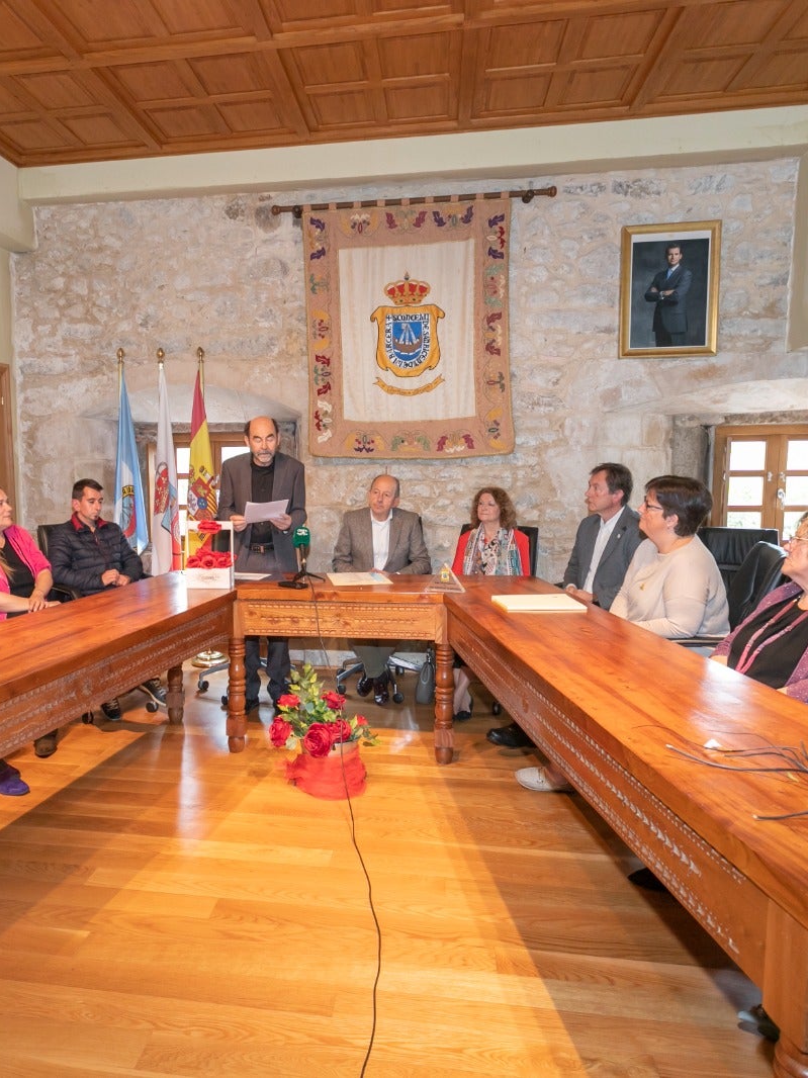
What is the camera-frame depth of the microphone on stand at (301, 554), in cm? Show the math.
Edge pixels: (303, 524), (303, 587)
Physical span across the view ≈ 30.7 cm
Span in pixels = 587 - 524 = 63 px
Focal length ≈ 780 px
Distance = focal length · physical span / span in pixels = 780 · 30.7 / 63 = 380.1 cm
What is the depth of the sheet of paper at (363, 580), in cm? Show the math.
Edge pixels: (327, 579), (389, 578)
Physical span across the view ≈ 30.7 cm
Span in pixels = √((389 - 327)² + (579 - 578)²) = 62 px
Distance = focal length · physical span / span in pixels = 780 · 30.7 / 62 = 386.2 cm
